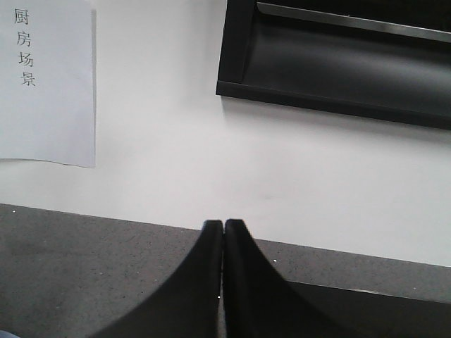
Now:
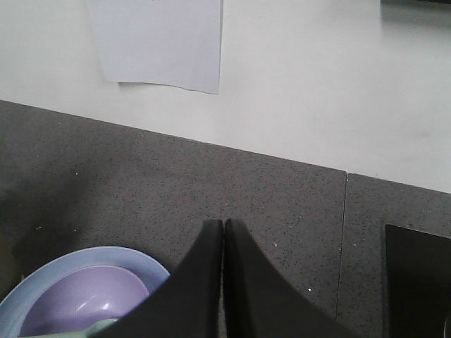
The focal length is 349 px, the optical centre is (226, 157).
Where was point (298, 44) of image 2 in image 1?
[163, 126]
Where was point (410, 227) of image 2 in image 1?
hidden
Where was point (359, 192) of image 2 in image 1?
hidden
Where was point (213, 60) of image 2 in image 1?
[88, 138]
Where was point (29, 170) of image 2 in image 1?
out of view
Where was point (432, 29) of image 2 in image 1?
[259, 117]
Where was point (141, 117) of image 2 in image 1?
[13, 192]
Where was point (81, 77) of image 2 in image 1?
out of view
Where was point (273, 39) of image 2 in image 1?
[142, 121]
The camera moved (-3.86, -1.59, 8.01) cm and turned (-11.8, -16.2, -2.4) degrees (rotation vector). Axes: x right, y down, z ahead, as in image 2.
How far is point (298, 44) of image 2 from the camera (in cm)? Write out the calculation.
Match in image 1: (163, 126)
Lens distortion: small
Corrected for the turn = (163, 126) rotated by (11.8, 16.2, 2.4) degrees = (265, 51)
Parallax in x = 265 - 298 = -33 px
Pixels from centre = 265 - 226 = 39 px
Depth = (focal length * move right - pixels from centre * move ahead) / parallax = (349 * (-3.86) - 39 * 8.01) / (-33) = (-1347.14 - 312.39) / (-33) = -1659.53 / (-33) = 50.3 cm
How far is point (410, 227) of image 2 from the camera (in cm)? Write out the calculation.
Match in image 1: hidden, so can't triangulate
Estimated depth ~ 52.8 cm
